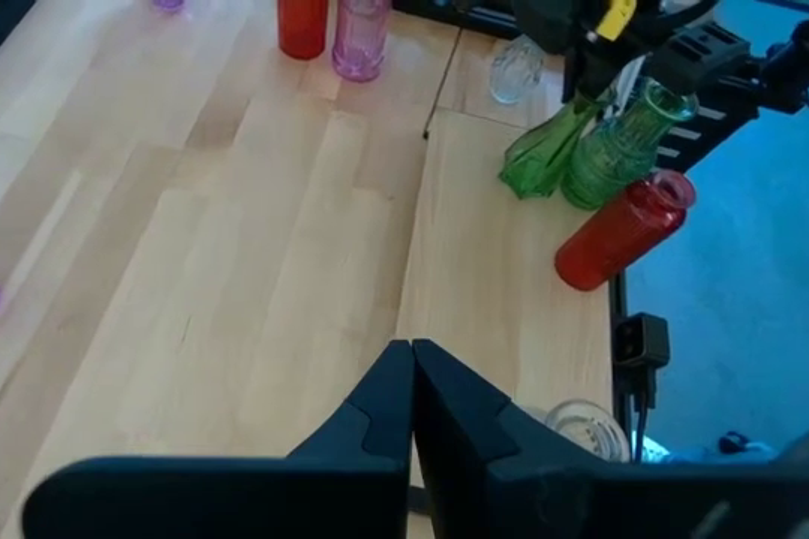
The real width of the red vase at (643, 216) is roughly 5 centimetres.
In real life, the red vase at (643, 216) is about 13 centimetres long.
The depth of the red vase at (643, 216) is 37 centimetres.
